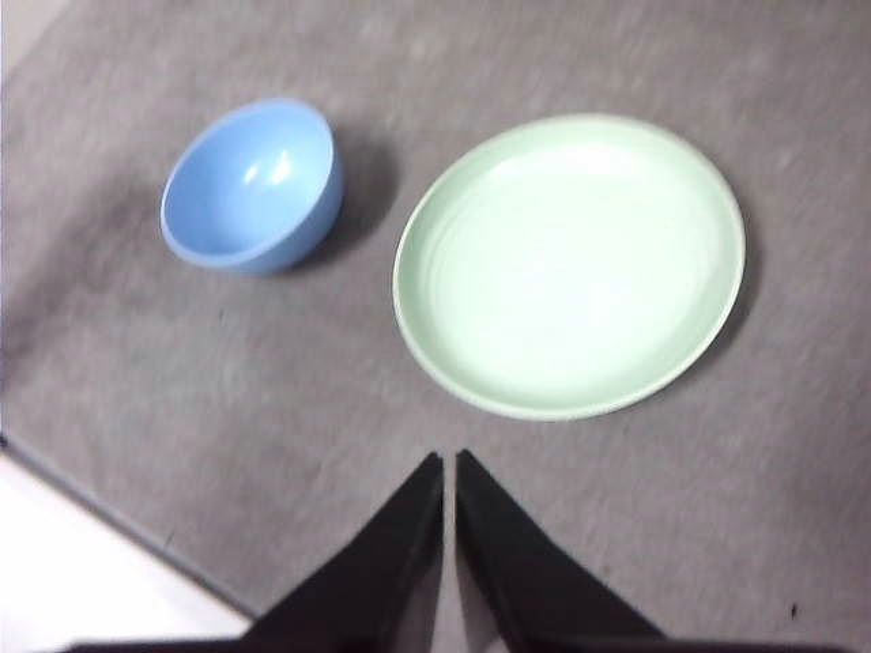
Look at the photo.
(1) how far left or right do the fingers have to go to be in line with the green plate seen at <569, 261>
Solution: 3.0 in to the right
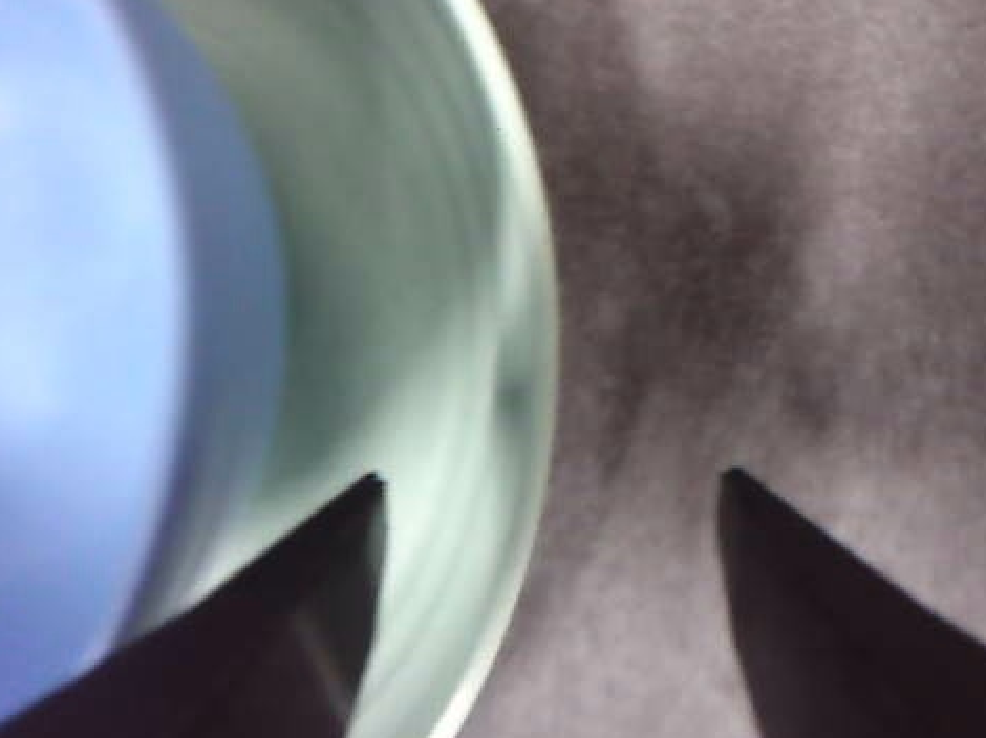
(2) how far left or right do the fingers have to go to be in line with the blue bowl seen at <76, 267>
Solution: 3.2 in to the left
